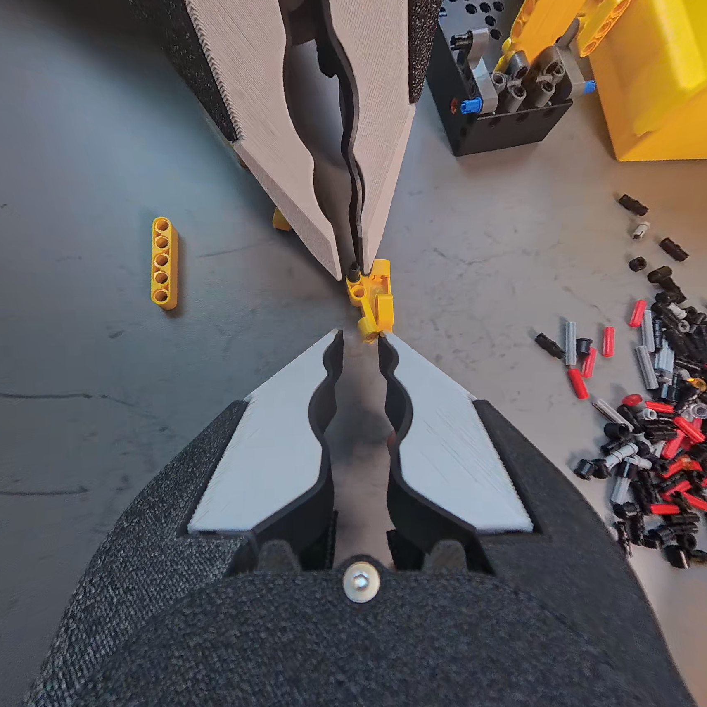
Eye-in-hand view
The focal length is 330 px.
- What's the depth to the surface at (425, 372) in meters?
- about 0.11 m
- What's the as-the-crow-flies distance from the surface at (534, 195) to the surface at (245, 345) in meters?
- about 0.18 m
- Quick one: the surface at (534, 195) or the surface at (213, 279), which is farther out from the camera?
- the surface at (534, 195)
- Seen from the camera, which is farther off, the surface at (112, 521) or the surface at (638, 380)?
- the surface at (638, 380)
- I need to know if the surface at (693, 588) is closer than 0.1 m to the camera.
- no
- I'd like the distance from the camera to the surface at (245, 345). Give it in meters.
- about 0.15 m
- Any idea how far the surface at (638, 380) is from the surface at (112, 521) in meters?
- about 0.26 m
